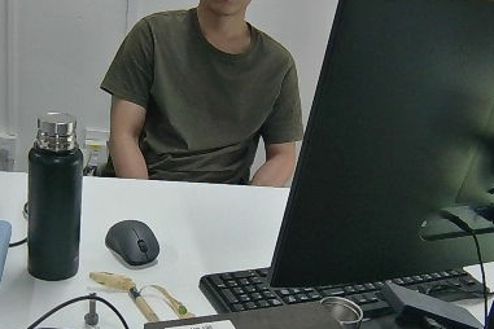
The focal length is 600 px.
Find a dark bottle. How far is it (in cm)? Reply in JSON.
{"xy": [56, 159], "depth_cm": 76.6}
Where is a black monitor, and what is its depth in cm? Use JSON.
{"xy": [436, 84], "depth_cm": 58.1}
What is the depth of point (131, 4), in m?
2.22
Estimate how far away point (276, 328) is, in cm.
68.8
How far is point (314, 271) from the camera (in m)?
0.64
